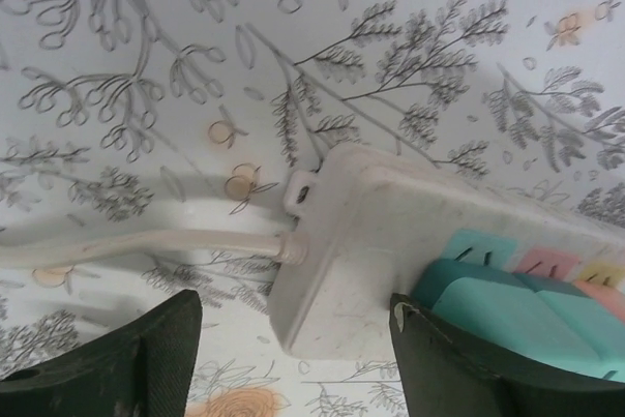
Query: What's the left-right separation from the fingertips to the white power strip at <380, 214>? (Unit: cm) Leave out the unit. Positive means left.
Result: -2.7
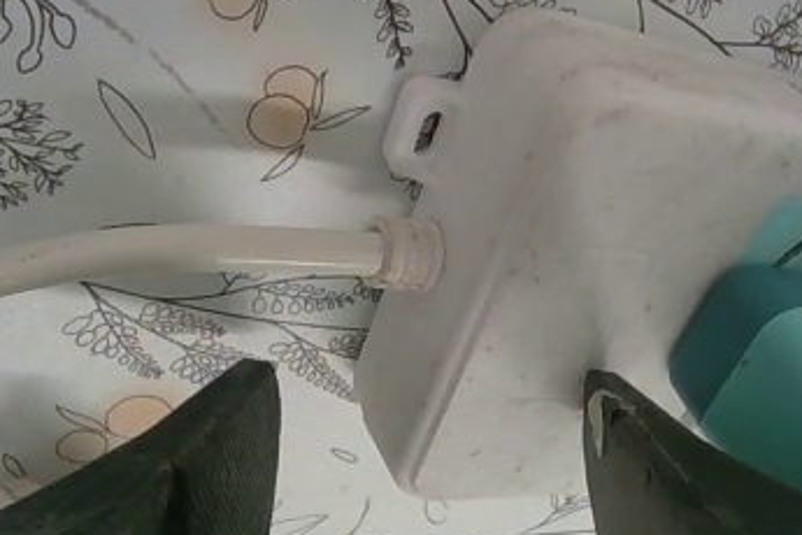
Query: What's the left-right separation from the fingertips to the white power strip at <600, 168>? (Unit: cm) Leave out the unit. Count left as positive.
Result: -2.3
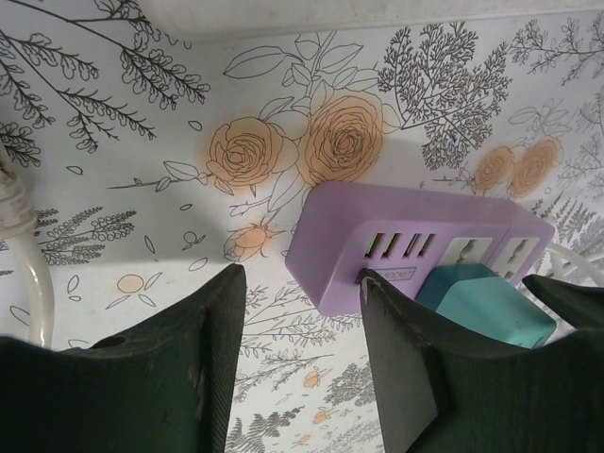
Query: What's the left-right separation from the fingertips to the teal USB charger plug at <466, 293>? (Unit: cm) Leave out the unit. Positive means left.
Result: -7.1
